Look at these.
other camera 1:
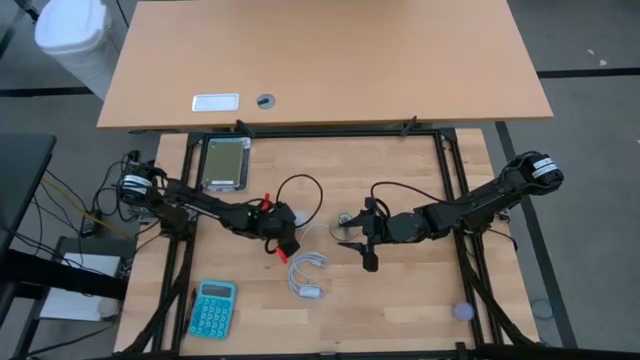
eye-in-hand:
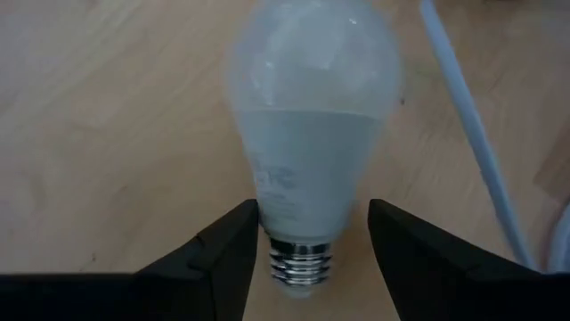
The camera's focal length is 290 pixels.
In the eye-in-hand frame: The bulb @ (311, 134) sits 4.0 in from the camera.
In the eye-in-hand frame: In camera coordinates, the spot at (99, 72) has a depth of 5.2 in.
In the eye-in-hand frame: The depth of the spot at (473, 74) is 5.4 in.
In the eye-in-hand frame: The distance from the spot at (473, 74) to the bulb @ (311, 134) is 3.7 in.
